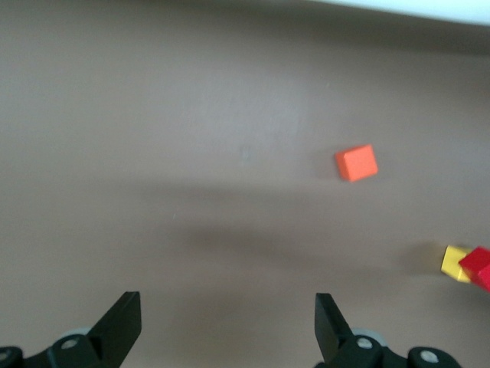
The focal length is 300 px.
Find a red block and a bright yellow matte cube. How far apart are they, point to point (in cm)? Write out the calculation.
Red block: at (475, 264), depth ≈ 50.8 cm
Bright yellow matte cube: at (455, 253), depth ≈ 55.9 cm
Gap in the image plane ≈ 0.7 cm
Depth gap = 55.9 − 50.8 = 5.1 cm
Straight-line distance = √(gap in the image plane² + depth gap²) = √(0.7² + 5.1²) = 5.1 cm
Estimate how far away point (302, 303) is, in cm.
58.7
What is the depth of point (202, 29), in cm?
50.5
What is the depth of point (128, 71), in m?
0.512
